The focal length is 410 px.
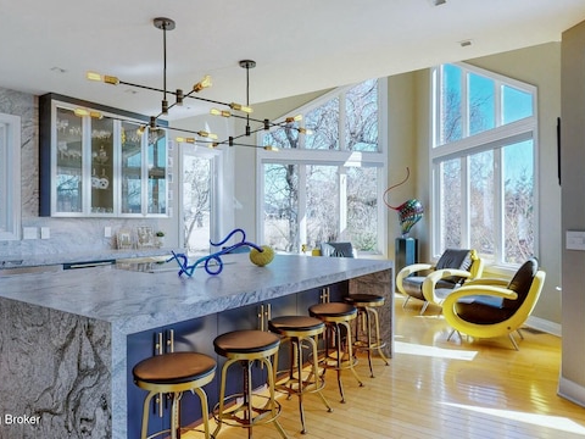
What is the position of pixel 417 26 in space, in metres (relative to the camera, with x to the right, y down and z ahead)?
(0.87, -1.34, 2.78)

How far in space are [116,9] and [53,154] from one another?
2.26 metres

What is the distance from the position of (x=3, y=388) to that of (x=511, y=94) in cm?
564

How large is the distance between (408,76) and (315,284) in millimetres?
5857

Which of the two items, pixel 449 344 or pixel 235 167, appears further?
pixel 235 167

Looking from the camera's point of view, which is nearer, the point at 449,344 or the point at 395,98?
the point at 449,344

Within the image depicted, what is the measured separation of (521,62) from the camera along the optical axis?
4760 millimetres

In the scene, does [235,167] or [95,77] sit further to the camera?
[235,167]

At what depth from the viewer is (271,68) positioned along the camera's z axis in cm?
366

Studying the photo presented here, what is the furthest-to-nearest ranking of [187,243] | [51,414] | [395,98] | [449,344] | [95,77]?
[395,98] > [187,243] > [449,344] > [95,77] > [51,414]

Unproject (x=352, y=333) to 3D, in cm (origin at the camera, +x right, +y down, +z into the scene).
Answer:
(58, 108, 381)

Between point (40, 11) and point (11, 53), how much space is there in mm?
918

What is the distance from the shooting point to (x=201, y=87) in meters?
2.45

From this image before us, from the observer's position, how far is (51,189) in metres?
4.29

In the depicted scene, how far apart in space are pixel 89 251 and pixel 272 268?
8.98 ft

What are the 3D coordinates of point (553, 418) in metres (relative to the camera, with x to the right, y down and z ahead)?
(1.62, 1.24, 2.43)

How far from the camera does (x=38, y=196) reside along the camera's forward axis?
4.36 metres

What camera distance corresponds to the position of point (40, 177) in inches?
171

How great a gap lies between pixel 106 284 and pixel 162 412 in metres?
0.73

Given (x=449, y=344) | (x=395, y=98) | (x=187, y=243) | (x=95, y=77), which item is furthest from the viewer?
(x=395, y=98)

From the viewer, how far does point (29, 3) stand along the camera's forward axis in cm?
253

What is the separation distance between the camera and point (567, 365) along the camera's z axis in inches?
108

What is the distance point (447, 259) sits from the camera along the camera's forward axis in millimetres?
5537
